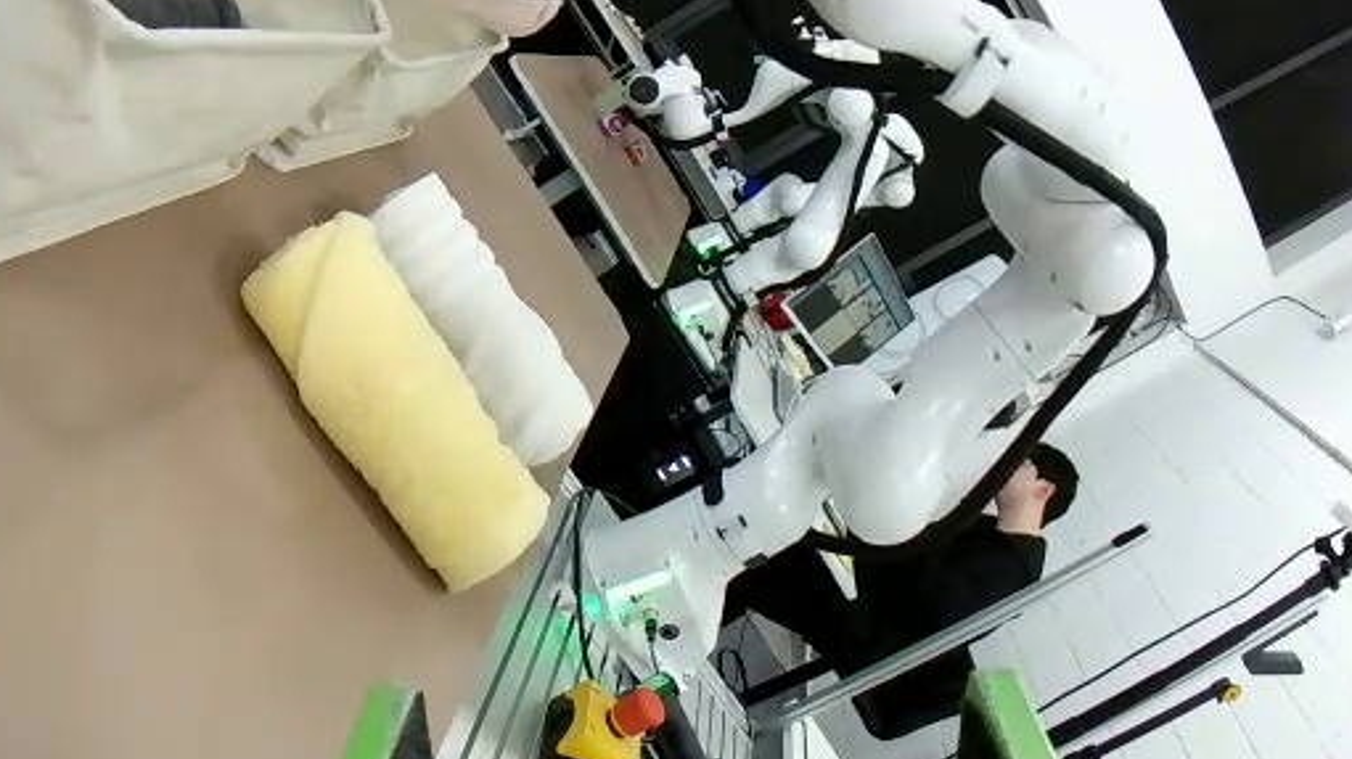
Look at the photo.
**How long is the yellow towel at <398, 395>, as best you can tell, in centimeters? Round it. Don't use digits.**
Twenty-one centimetres

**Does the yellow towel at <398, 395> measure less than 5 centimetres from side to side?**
No

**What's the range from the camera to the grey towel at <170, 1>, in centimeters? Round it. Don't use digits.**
Forty-one centimetres

